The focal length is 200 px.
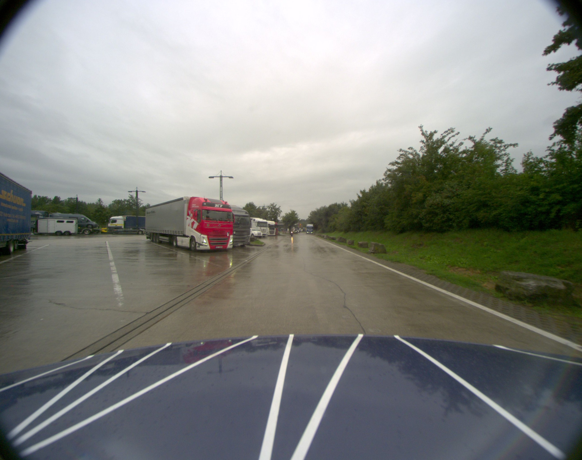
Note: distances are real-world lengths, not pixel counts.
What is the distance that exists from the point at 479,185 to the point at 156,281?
14.6m

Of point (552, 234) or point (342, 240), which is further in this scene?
point (342, 240)

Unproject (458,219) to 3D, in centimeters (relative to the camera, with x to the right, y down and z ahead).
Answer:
(913, -70, 1123)

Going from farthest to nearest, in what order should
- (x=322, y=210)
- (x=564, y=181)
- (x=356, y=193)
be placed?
(x=322, y=210) > (x=356, y=193) > (x=564, y=181)

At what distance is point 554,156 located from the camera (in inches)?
302

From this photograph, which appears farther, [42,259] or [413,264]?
[42,259]

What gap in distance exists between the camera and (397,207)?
1659 centimetres

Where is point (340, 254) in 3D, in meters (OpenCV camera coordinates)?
(3.01, 1.40, 12.70)

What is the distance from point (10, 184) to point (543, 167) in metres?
25.9

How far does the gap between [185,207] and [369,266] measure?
43.6ft

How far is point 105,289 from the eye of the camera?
5800mm

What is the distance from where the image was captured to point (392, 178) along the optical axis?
15.0 meters

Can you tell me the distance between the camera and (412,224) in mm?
15089

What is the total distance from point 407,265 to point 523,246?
12.2 feet

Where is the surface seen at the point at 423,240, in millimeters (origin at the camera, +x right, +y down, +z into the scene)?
(8464, 528, 13152)

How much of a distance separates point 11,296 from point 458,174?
19.9 m

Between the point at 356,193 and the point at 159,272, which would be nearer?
the point at 159,272

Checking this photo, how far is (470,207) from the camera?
1006 centimetres

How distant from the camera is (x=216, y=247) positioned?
45.8 ft

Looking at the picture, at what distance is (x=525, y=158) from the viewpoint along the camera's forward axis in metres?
9.24

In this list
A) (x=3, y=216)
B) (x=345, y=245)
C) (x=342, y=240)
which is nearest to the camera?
(x=3, y=216)

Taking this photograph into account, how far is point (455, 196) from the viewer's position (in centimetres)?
1210

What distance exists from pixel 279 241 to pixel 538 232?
24.8 metres
